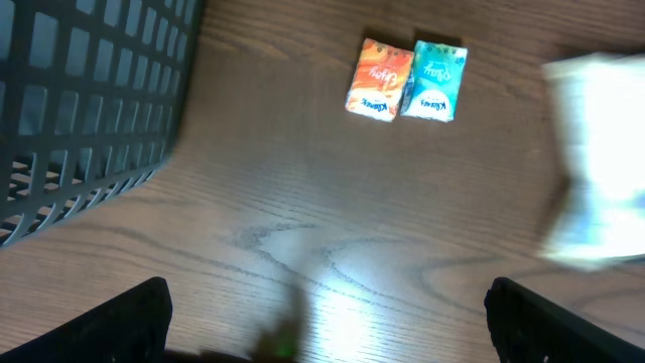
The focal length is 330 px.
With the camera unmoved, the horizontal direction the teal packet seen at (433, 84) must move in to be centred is left.
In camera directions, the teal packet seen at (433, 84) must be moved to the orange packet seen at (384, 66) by 4.8 cm to the left, 2.0 cm up and 0.5 cm forward.
